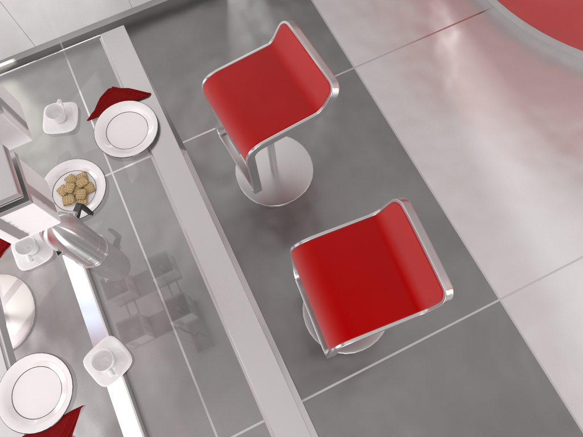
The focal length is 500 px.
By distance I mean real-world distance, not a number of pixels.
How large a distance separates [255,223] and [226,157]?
420 mm

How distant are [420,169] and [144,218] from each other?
5.33ft

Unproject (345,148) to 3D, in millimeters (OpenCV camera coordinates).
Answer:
(297, -381, 2755)

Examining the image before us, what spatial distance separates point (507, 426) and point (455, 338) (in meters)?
0.43

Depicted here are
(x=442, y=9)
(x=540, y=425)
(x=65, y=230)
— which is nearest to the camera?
(x=65, y=230)

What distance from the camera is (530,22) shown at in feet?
9.35

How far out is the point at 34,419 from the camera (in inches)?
55.2

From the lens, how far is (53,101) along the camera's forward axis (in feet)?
5.72

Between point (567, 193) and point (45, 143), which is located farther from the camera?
point (567, 193)

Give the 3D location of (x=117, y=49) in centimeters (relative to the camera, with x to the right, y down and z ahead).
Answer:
(-62, -60, 181)

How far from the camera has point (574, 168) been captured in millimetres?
2672

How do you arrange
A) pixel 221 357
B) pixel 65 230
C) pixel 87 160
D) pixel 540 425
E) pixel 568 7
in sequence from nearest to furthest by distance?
pixel 65 230 < pixel 221 357 < pixel 87 160 < pixel 540 425 < pixel 568 7

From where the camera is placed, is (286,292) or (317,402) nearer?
(317,402)

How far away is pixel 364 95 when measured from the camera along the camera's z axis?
2.86 meters

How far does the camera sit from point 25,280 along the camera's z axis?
1.54m

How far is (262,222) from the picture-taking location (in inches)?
104

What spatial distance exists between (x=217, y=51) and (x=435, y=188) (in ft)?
4.91

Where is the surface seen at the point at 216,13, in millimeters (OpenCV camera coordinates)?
(-458, -1255, 3086)

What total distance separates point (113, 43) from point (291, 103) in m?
0.69

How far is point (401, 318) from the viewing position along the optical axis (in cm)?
172

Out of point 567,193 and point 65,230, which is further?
point 567,193

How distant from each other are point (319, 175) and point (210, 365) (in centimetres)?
148

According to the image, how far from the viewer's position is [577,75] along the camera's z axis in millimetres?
2858
